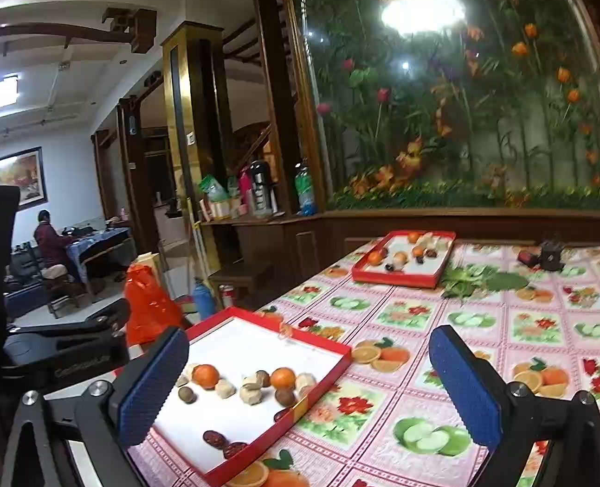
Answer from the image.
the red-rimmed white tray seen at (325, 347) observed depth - 40 cm.
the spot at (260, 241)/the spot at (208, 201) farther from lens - The spot at (208, 201).
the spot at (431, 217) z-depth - 134 cm.
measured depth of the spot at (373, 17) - 121 cm.
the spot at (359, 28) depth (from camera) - 128 cm.
